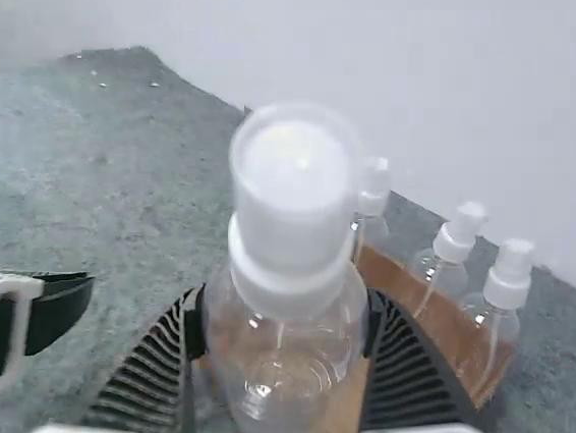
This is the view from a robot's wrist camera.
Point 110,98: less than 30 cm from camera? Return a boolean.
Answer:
false
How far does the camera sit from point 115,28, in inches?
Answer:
30.2 in
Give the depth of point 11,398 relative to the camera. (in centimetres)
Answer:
29.6 cm
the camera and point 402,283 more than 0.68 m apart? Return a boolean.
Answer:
false
